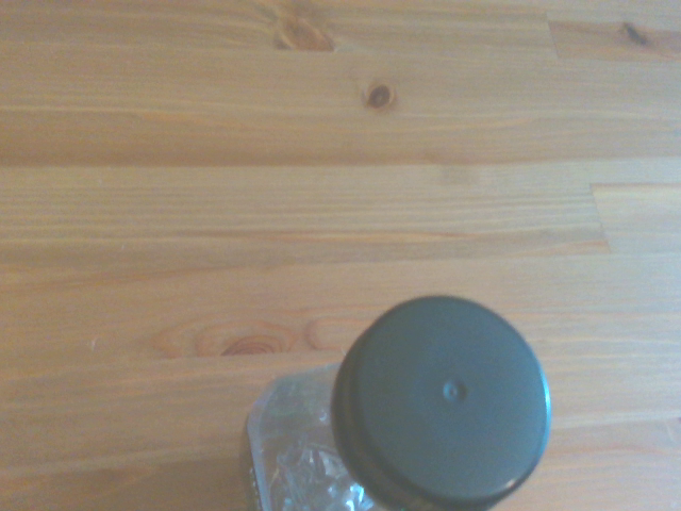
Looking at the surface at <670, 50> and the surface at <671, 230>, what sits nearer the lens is the surface at <671, 230>.
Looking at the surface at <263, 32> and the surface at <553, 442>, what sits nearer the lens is the surface at <553, 442>.
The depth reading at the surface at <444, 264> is 35 centimeters.
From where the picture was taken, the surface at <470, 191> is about 38 centimeters away.
